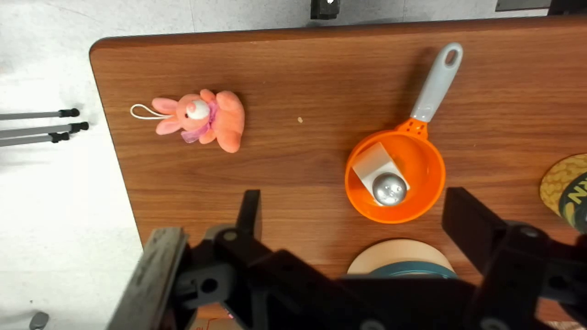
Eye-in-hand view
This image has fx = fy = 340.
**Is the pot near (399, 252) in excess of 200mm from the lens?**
Yes.

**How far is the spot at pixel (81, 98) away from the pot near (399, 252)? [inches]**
43.2in

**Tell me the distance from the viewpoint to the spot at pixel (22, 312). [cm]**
154.2cm, roughly.

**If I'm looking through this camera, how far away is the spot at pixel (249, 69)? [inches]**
Close to 11.5in.

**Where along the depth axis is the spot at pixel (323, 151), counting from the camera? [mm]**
Roughly 323mm from the viewpoint.

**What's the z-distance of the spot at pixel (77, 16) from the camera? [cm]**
96.3cm or so.

